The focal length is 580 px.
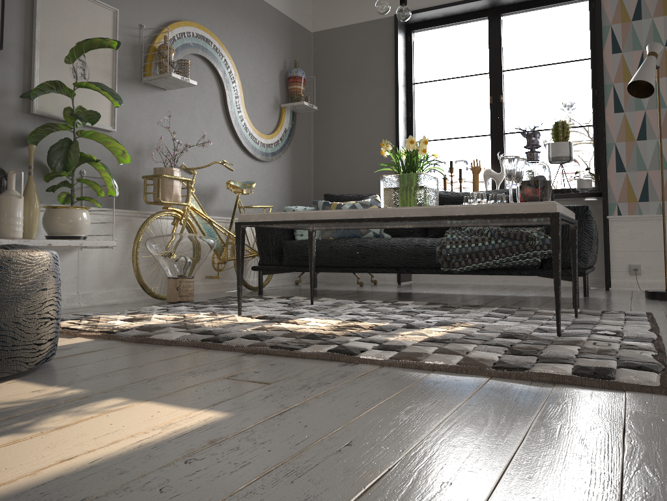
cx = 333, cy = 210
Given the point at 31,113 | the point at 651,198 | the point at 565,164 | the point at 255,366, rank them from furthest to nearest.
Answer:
the point at 565,164, the point at 651,198, the point at 31,113, the point at 255,366

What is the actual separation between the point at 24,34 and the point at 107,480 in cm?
304

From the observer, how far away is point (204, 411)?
1.20 metres

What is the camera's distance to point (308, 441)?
1.01 m

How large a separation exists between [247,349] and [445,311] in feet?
4.60

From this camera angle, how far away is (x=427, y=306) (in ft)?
10.5

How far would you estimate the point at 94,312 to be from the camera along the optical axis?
3.13 metres

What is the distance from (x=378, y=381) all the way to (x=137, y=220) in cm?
282

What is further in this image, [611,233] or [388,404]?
[611,233]

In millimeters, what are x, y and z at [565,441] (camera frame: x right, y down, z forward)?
(403, 400, 1002)

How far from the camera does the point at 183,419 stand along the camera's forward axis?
114 cm

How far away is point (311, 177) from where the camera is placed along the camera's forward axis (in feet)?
19.6

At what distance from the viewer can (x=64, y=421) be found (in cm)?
114

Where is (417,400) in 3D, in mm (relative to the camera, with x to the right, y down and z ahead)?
(187, 420, 1281)

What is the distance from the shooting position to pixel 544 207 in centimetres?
212

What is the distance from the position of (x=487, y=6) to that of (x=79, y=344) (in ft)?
15.4

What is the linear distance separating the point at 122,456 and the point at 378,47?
17.3 feet

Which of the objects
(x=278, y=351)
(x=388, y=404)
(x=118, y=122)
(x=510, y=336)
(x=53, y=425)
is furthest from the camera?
(x=118, y=122)

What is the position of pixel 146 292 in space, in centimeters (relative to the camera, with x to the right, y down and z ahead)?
(-119, 52, 366)

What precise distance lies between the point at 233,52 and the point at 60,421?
4.14 metres

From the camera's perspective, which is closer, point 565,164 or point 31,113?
point 31,113

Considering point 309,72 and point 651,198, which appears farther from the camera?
point 309,72

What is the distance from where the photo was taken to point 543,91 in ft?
114
